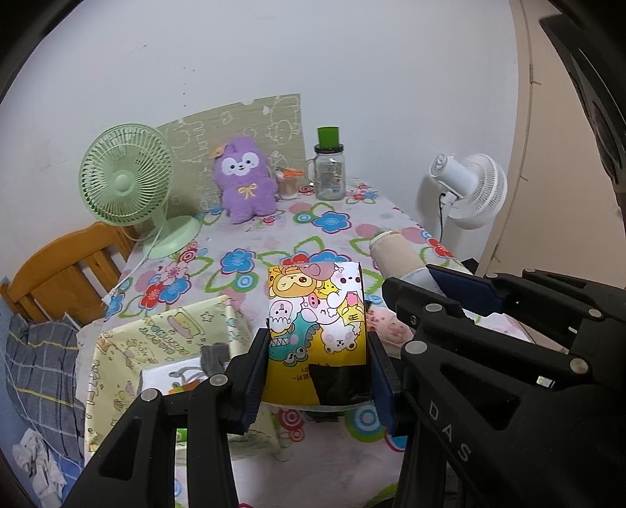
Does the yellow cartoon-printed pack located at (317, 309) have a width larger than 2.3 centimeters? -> Yep
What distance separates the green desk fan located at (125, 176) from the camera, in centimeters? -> 31.4 centimeters
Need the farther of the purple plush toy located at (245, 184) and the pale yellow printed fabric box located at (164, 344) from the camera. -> The purple plush toy
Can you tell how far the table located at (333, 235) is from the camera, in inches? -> 19.1 inches
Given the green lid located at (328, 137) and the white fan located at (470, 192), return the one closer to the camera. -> The green lid
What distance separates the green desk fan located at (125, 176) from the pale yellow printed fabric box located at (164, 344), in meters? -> 0.320 meters
